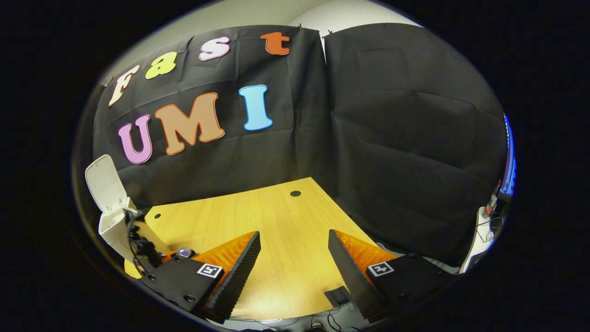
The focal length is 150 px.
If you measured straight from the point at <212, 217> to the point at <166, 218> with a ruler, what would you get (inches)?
about 13.1 in

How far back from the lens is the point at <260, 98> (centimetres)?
about 72.9 cm

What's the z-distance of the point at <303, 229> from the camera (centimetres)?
about 55.1 cm

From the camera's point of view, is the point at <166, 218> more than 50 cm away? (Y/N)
Y

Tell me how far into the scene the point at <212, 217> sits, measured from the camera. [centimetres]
about 65.6 cm

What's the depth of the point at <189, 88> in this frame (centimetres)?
about 52.6 cm

